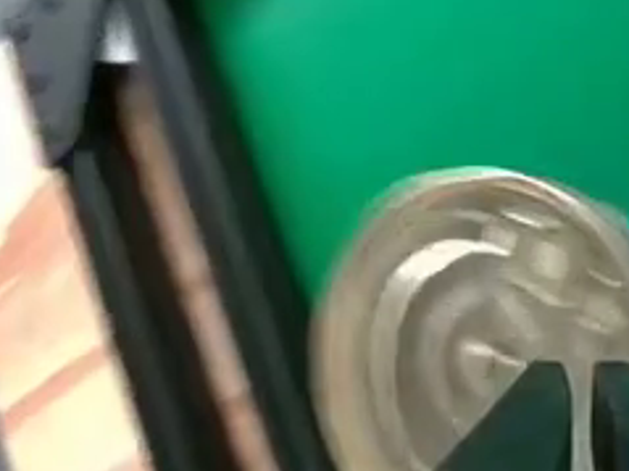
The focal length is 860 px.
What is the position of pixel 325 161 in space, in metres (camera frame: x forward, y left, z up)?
(0.252, -0.004, 0.021)

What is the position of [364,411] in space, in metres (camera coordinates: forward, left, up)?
(0.190, -0.012, -0.039)

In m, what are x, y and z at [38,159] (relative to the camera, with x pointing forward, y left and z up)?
(0.340, 0.098, 0.028)

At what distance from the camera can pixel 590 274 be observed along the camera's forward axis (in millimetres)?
153

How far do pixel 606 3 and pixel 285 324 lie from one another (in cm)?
12.4

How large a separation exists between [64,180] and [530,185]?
0.19m

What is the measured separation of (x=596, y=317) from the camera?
5.97 inches

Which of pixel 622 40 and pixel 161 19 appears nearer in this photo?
pixel 622 40

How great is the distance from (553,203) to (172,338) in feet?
0.51

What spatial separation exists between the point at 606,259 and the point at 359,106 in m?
0.11

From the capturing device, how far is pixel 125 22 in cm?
28.5

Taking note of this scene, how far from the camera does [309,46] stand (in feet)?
0.84

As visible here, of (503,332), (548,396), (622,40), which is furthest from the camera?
(622,40)

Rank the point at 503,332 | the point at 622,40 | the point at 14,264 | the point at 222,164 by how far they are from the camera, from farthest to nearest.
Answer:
the point at 14,264, the point at 222,164, the point at 622,40, the point at 503,332

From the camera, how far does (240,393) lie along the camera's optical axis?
272mm

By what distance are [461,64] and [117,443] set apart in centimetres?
17.8

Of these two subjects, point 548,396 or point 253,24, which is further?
point 253,24

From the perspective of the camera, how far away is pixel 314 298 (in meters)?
0.26

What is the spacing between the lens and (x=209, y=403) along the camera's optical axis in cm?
27.6

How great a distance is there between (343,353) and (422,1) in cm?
9.8

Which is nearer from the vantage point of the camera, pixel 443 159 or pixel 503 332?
pixel 503 332

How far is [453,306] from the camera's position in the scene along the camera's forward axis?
17.1 cm

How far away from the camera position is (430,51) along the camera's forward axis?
0.23 meters
